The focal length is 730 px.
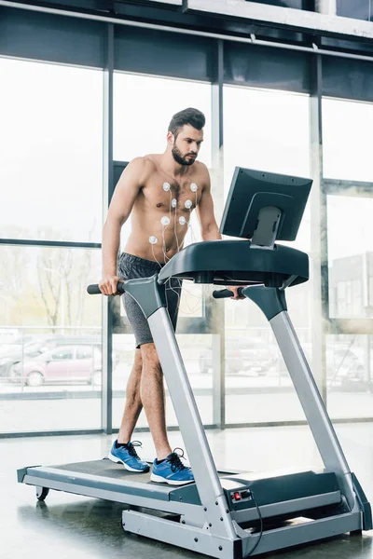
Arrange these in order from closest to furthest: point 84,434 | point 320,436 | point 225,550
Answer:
point 225,550, point 320,436, point 84,434

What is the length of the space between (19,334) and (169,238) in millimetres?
2395

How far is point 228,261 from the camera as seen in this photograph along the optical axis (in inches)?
89.4

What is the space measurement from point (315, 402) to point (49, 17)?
3742 mm

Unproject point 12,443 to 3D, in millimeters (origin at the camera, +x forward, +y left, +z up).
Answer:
(4648, 1112, -1047)

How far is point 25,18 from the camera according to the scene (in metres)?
5.08

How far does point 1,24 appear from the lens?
502 cm

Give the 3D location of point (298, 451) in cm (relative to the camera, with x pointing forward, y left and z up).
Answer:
(417, -65, -99)

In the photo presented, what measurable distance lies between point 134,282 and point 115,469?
834 mm

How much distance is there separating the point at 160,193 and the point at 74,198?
2330mm

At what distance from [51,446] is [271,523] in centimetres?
226

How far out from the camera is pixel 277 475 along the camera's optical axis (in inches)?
97.3

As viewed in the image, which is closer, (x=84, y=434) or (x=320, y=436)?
(x=320, y=436)

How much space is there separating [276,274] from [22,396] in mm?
3102

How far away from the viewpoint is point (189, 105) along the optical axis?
5.54 metres

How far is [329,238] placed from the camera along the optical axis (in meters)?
5.70

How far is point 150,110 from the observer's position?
543cm

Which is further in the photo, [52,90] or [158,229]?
[52,90]

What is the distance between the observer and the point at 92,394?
205 inches

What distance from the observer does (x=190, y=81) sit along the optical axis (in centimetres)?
556

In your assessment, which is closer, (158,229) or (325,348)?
(158,229)

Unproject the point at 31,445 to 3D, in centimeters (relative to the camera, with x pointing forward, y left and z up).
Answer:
(452, 97, -104)

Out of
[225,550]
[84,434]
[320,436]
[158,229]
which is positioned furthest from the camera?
[84,434]
